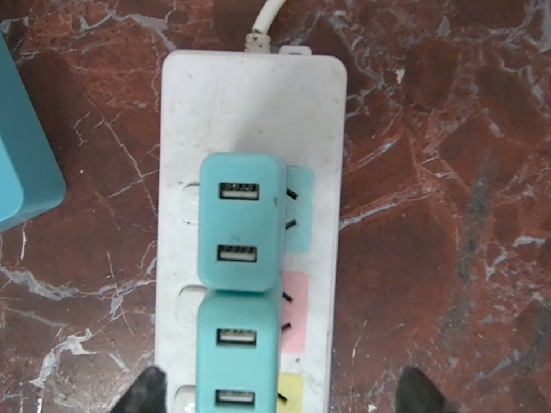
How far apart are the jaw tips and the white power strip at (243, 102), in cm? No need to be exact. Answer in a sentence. The distance from the fingertips to the white power strip at (243, 102) is 10 centimetres.
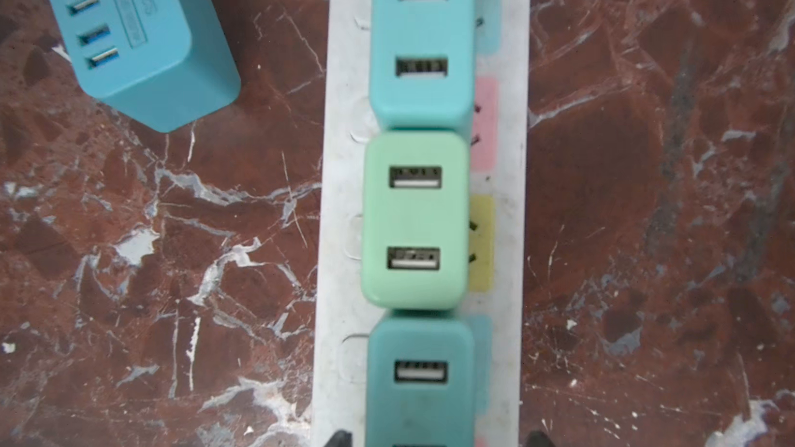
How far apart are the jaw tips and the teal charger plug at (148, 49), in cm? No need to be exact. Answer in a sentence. The distance from the fingertips to the teal charger plug at (148, 49) is 17 centimetres.
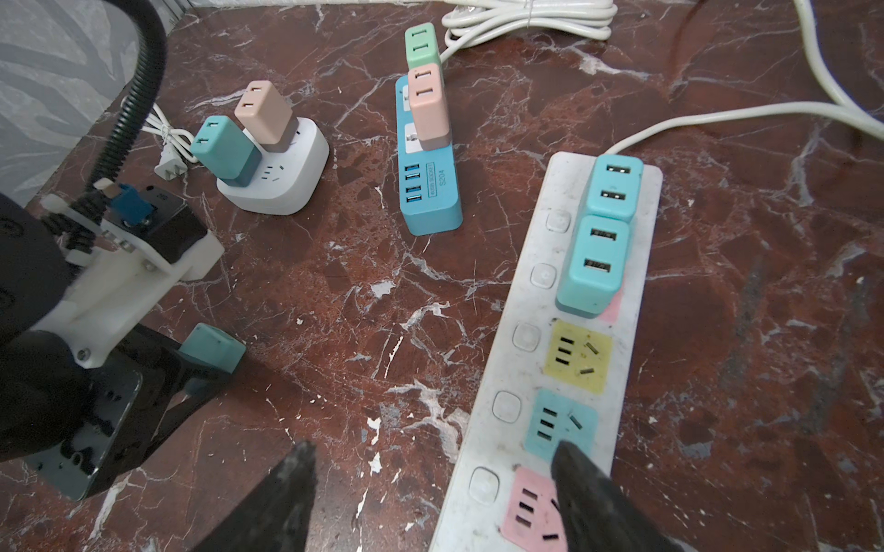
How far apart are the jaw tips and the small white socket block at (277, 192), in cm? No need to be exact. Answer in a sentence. The distance from the fingertips to the small white socket block at (277, 192) is 28 centimetres.
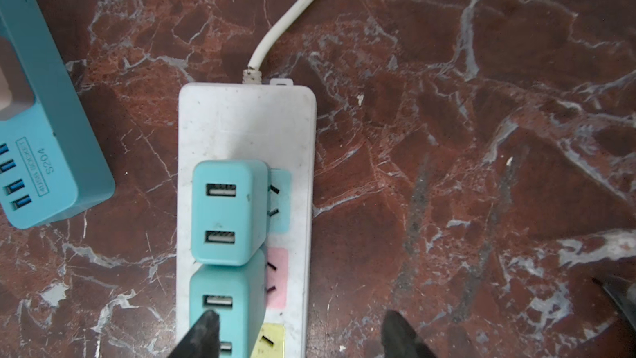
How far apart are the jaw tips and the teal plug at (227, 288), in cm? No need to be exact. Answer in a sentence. The distance from the fingertips to the teal plug at (227, 288) is 3 centimetres.
